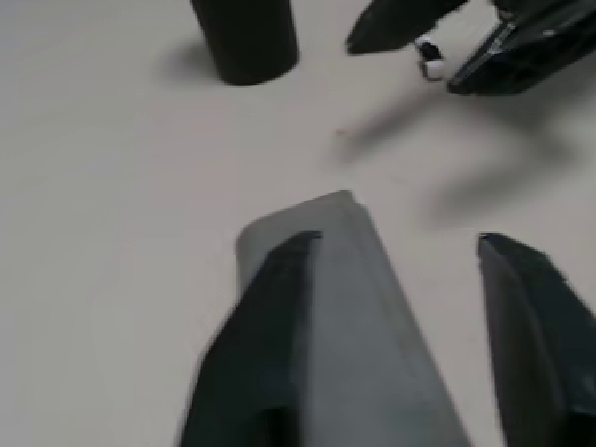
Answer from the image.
Which would the camera see as farther away: the case near (341, 324) or the surface at (526, 221)?
Answer: the surface at (526, 221)
As seen in the photo, which lies farther from the camera: the surface at (179, 112) or the surface at (528, 0)?
Answer: the surface at (179, 112)
please estimate depth for the surface at (192, 305)
Answer: 277 mm
